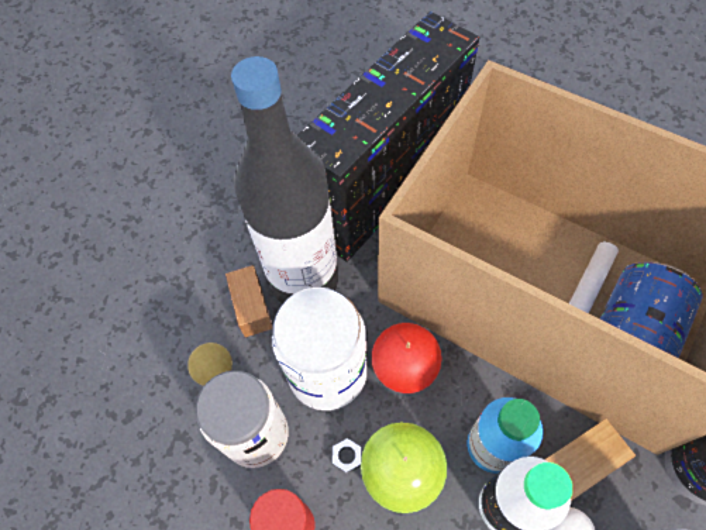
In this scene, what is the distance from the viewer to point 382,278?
1.906ft

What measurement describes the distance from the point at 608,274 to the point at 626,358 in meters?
0.210

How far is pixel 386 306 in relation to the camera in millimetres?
634

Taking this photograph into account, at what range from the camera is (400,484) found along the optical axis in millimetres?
491

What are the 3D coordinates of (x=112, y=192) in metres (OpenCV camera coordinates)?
(-0.289, -0.087, 0.714)

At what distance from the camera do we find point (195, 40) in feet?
2.710

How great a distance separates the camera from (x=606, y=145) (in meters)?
0.556

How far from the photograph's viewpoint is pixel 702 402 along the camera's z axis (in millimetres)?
440

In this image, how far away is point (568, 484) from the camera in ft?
1.350

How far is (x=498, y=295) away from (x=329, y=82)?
426 millimetres

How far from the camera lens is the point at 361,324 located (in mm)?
509

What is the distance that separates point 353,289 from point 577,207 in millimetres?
257

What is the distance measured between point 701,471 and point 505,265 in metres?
0.258

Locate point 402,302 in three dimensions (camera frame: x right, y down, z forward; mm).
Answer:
(50, 38, 602)

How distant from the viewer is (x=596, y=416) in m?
0.563

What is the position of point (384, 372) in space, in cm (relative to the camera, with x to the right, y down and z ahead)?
(2.9, 10.0, 55.4)
